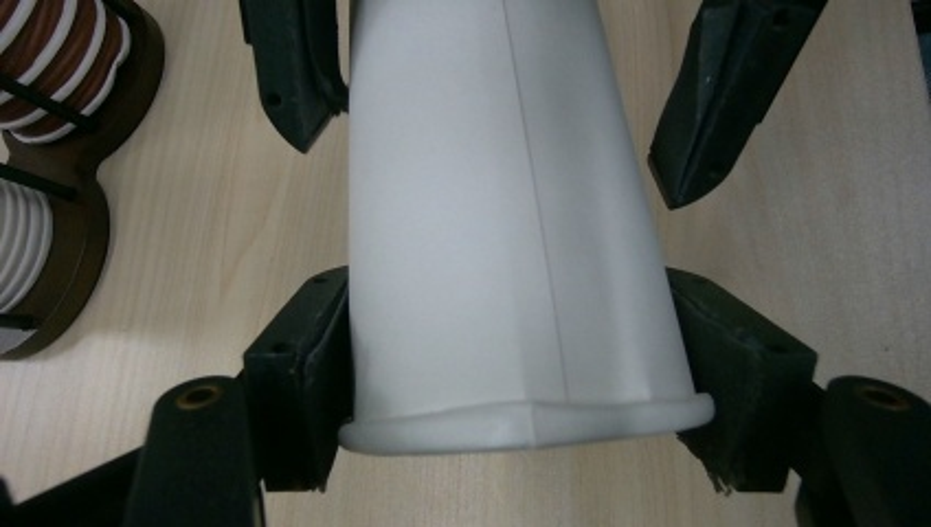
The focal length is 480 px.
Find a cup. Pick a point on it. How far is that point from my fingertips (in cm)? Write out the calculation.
Where the fingertips would meet: pixel (506, 295), depth ≈ 11.4 cm
Cup: pixel (495, 220), depth ≈ 6.7 cm
Ahead = object depth − fingertip depth = 6.7 − 11.4 = -4.7 cm
Right of the fingertips ≈ -0.5 cm
Down from the fingertips ≈ -1.4 cm
Distance = √(ahead² + right² + down²) = √((-4.7)² + (-0.5)² + (-1.4)²) = 4.9 cm
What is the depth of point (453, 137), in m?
0.073
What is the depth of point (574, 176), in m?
0.071
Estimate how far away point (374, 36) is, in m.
0.091
